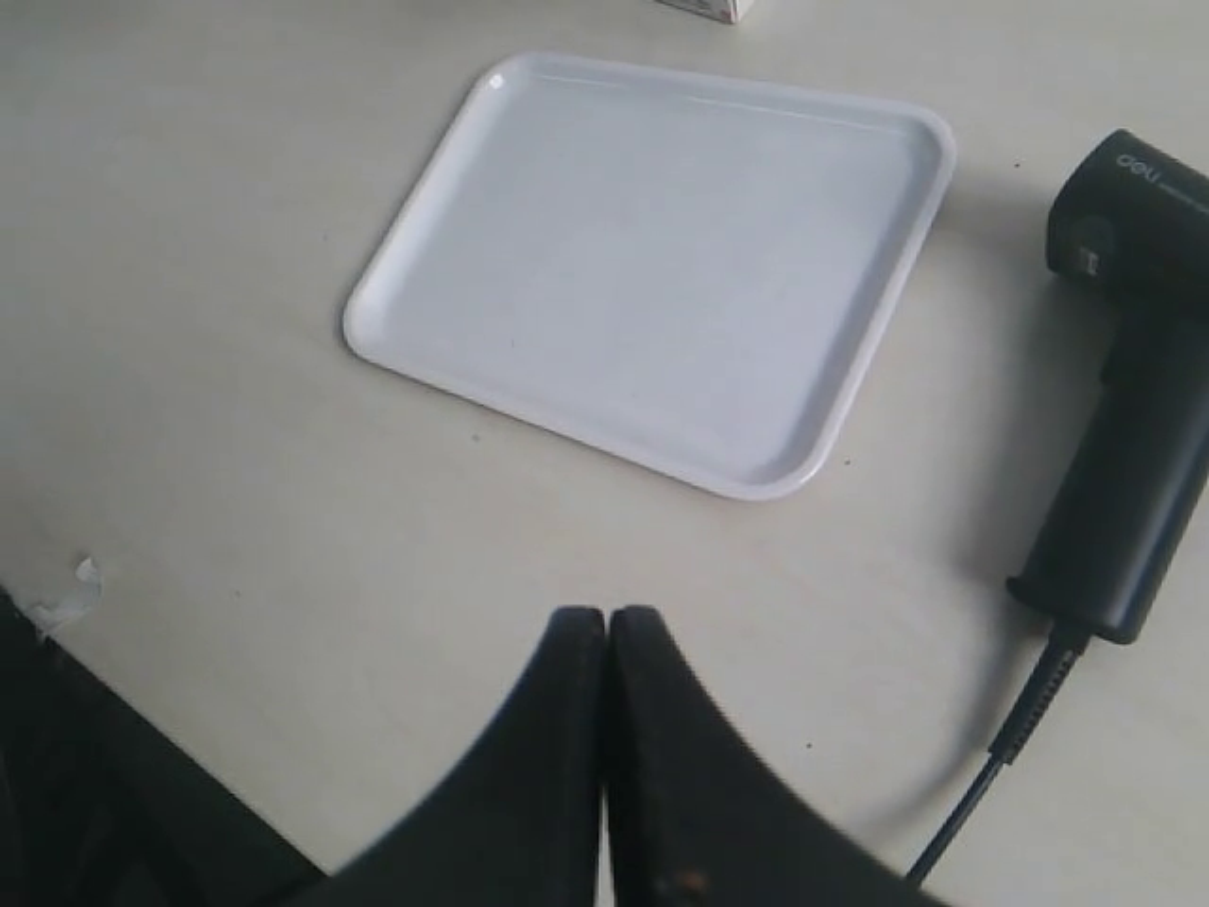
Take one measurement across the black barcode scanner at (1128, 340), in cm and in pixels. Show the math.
Physical size ≈ 15.8 cm
Edge pixels: (1096, 634), (1150, 148)
Apparent size = √((1150 − 1096)² + (634 − 148)²) = 489 px
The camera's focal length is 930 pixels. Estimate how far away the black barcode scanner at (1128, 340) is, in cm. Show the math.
Depth = focal length × physical size / apparent size = 930 × 15.8 / 489 = 30.0 cm
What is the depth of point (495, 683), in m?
0.384
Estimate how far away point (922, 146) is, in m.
0.408
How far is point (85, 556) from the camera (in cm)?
49.0
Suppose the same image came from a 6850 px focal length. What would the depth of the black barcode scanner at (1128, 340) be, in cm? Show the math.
Depth = focal length × physical size / apparent size = 6850 × 15.8 / 489 = 221.3 cm
